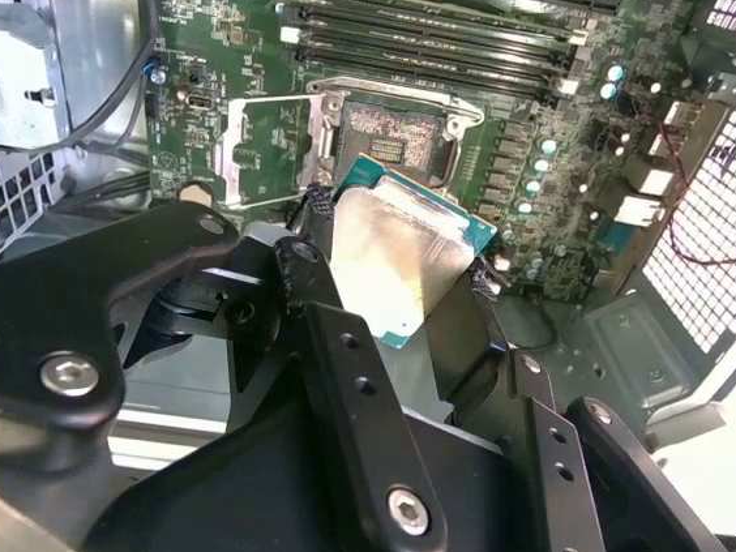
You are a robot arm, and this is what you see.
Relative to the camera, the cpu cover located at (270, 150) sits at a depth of 31.2 centimeters.
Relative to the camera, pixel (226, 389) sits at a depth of 25.1 centimeters.
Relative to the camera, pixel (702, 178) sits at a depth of 27.6 centimeters.
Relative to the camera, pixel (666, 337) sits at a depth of 28.0 centimeters.
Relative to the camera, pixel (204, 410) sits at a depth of 23.5 centimeters.
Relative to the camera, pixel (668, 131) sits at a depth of 29.0 centimeters.
